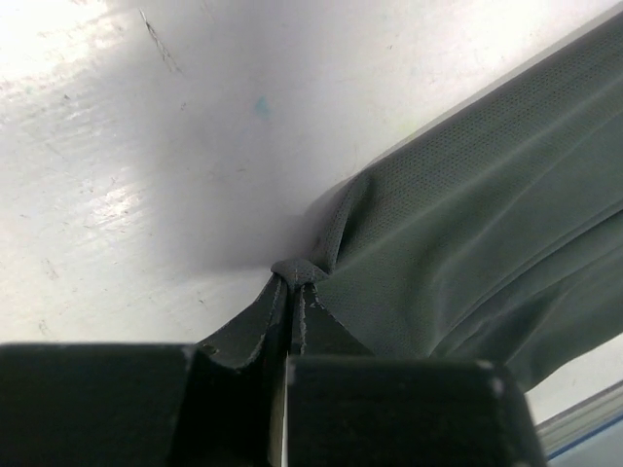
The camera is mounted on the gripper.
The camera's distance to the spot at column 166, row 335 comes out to 16.1 centimeters.
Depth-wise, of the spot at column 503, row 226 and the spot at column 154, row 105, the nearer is the spot at column 154, row 105.
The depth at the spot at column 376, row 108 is 13.6 centimeters.
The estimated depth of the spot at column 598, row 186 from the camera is 18.7 centimeters.
